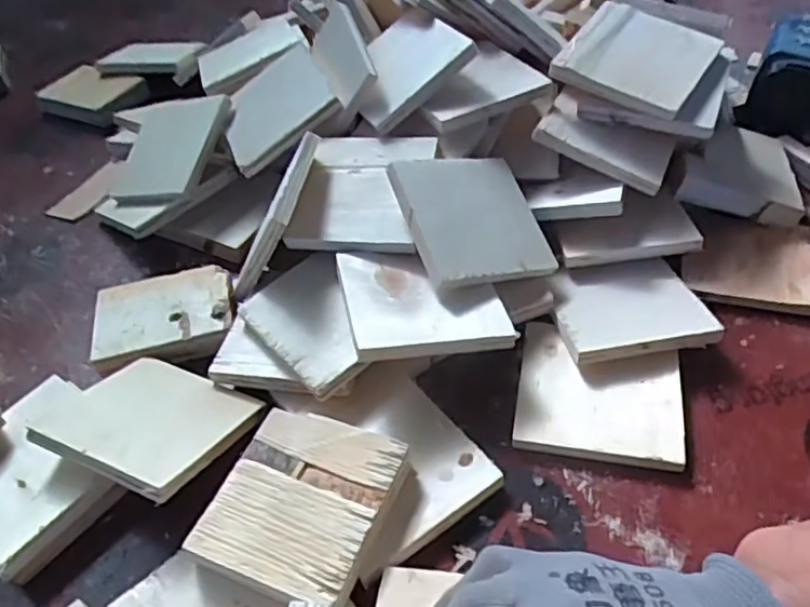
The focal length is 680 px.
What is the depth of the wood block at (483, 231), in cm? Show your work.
Edge pixels: (388, 167), (557, 268)
Actual span ≈ 12.5 cm
Apparent span = √((557 − 388)² + (268 − 167)²) = 197 px
Depth = focal length × actual span ÷ apparent span = 680 × 12.5 ÷ 197 = 43.1 cm
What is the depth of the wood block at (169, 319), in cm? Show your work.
Edge pixels: (91, 337), (232, 312)
Actual span ≈ 9.7 cm
Apparent span = √((232 − 91)² + (337 − 312)²) = 143 px
Depth = focal length × actual span ÷ apparent span = 680 × 9.7 ÷ 143 = 46.1 cm
